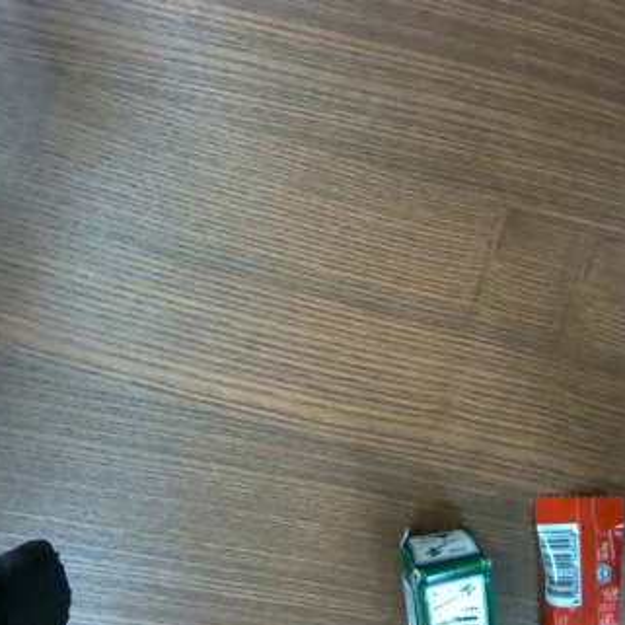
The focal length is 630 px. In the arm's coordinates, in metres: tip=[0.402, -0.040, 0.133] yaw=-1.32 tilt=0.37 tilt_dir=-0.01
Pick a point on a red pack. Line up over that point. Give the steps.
Red pack: pixel (577, 604)
Going straight down, the gripper lands at: (342, 404)
Gap right in the image ≈ 0.092 m
Gap up in the image ≈ -0.078 m
Image right, in the arm's axes = (cos(yaw), sin(yaw)) = (cos(-1.32), sin(-1.32)) = (0.248, -0.969)
Image up, in the arm's axes = (-sin(yaw), cos(yaw)) = (0.969, 0.248)
Move = gap right · image right + gap up · image up = 0.092 · (0.248, -0.969) + (-0.078) · (0.969, 0.248) = (-0.053, -0.108) m
Target = tip + move = (0.402, -0.040) + (-0.053, -0.108) = (0.349, -0.148) m
Distance to move = √((-0.053)² + (-0.108)²) = 0.120 m
Already lined up (within 0.02 m)? 0.120 ≥ 0.02, so no
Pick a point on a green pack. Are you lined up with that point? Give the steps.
Green pack: pixel (444, 624)
Going straight down, the gripper lands at: (342, 404)
Gap right in the image ≈ 0.036 m
Gap up in the image ≈ -0.074 m
Image right, in the arm's axes = (cos(yaw), sin(yaw)) = (cos(-1.32), sin(-1.32)) = (0.248, -0.969)
Image up, in the arm's axes = (-sin(yaw), cos(yaw)) = (0.969, 0.248)
Move = gap right · image right + gap up · image up = 0.036 · (0.248, -0.969) + (-0.074) · (0.969, 0.248) = (-0.063, -0.053) m
Target = tip + move = (0.402, -0.040) + (-0.063, -0.053) = (0.339, -0.093) m
Distance to move = √((-0.063)² + (-0.053)²) = 0.082 m
Lined up (within 0.02 m)? 0.082 ≥ 0.02, so no
